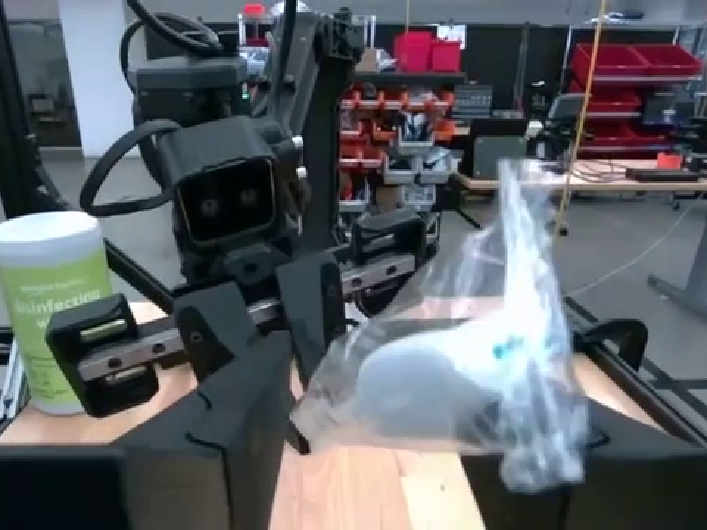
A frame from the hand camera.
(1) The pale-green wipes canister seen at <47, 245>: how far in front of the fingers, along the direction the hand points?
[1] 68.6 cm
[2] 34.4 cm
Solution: [2] 34.4 cm
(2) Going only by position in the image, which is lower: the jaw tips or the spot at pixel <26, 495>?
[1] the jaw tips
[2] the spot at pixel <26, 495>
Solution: [2] the spot at pixel <26, 495>
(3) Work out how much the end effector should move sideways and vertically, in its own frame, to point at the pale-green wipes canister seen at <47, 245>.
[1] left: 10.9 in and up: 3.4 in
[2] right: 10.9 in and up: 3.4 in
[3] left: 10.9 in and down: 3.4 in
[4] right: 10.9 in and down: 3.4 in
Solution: [3] left: 10.9 in and down: 3.4 in
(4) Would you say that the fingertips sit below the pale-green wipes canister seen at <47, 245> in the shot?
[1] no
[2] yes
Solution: [2] yes
